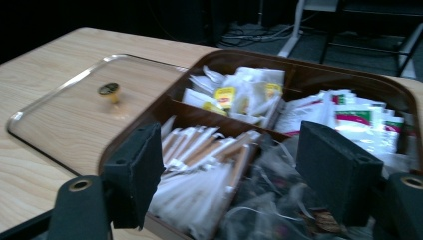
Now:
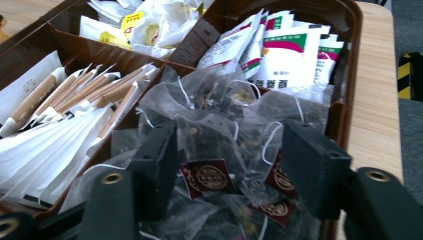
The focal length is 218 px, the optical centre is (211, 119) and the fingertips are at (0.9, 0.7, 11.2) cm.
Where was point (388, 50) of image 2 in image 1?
out of view
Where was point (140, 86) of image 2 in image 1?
[250, 148]
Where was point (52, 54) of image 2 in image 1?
[171, 118]
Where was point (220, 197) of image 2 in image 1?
out of view
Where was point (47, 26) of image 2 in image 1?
[166, 97]
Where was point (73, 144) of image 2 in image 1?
[212, 190]
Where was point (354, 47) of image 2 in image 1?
[416, 123]
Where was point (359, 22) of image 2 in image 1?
[415, 104]
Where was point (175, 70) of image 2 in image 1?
[271, 135]
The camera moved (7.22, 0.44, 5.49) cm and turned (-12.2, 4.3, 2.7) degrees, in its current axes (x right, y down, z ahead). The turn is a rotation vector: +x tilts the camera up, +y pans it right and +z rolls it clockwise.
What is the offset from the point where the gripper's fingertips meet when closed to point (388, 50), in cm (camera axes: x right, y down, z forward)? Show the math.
In image 1: out of view, so can't triangulate
Depth by eye ≈ 23.8 cm
Right of the camera ≈ 19.6 cm
Down from the camera ≈ -7.7 cm
From the fingertips = (right, down, depth) - fingertips = (19.6, -7.7, 23.8) - (0.9, 0.7, 11.2) = (18.7, -8.4, 12.6) cm
If I closed now, would that point be between the fingertips? no
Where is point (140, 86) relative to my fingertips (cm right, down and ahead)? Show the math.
In image 1: (250, 148)
Lens distortion: small
Without the rotation = (250, 148) rotated by (12.2, -4.3, -2.7) degrees = (233, 100)
Parallax in x = 233 - 140 = 93 px
Pixels from centre = 233 - 211 = 22 px
Depth = (focal length × move right - pixels from centre × move ahead) / parallax = (218 × 7.22 - 22 × 5.49) / 93 = (1573.96 - 120.78) / 93 = 1453.18 / 93 = 15.6 cm
Right of the camera = (x - centre x) × depth / focal length = (140 - 211) × 15.6 / 218 = -5.1 cm
Down from the camera = (y - centre y) × depth / focal length = (86 - 119) × 15.6 / 218 = -2.4 cm
From the fingertips = (right, down, depth) - fingertips = (-5.1, -2.4, 15.6) - (0.9, 0.7, 11.2) = (-6.0, -3.1, 4.4) cm
If I closed now, would that point be between the fingertips? no
